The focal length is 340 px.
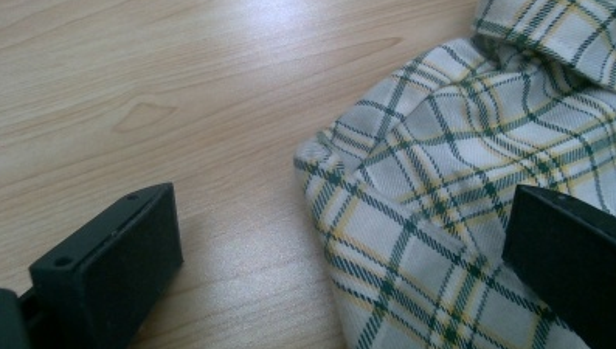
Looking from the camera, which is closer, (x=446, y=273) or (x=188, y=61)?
(x=446, y=273)

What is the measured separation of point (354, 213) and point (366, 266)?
0.046 feet

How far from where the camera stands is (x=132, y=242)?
0.218 feet

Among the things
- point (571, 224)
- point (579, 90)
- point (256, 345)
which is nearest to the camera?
point (571, 224)

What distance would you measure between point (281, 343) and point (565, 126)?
106mm

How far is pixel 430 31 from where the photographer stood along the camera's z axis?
0.451ft

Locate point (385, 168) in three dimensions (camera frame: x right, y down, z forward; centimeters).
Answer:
(2.4, -0.2, 10.3)

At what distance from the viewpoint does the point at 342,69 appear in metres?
0.129

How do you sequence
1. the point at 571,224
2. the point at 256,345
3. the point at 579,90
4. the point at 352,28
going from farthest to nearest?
1. the point at 352,28
2. the point at 579,90
3. the point at 256,345
4. the point at 571,224

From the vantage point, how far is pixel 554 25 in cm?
10.4

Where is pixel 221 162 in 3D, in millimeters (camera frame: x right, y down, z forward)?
(-28, -4, 110)

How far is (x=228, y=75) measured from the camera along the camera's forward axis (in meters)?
0.128

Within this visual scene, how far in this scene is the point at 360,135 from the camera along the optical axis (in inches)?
4.26

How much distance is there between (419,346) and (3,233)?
0.398 ft

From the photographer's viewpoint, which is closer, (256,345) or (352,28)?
(256,345)

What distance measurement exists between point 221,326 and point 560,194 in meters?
0.087

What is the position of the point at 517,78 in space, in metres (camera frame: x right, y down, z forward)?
(0.069, -0.032, 0.110)

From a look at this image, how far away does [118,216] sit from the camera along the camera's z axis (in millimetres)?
69

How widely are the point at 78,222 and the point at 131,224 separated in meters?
0.048

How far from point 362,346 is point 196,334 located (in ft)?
0.140

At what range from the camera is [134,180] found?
0.353ft

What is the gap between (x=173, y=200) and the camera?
0.082 metres
